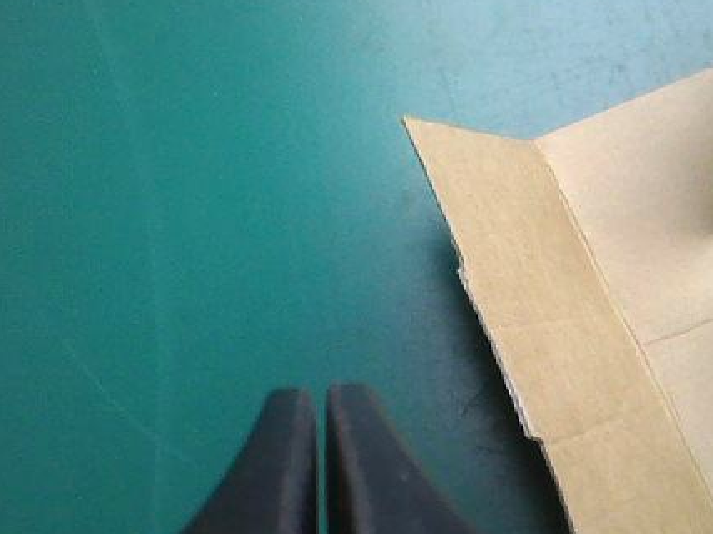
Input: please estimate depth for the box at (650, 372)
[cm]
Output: 33.2
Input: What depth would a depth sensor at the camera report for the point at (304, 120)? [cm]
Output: 38.7
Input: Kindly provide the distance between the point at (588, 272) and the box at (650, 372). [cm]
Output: 4.5
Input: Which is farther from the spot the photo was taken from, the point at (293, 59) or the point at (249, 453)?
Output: point at (293, 59)
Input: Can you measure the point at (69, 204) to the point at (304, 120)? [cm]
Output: 12.2
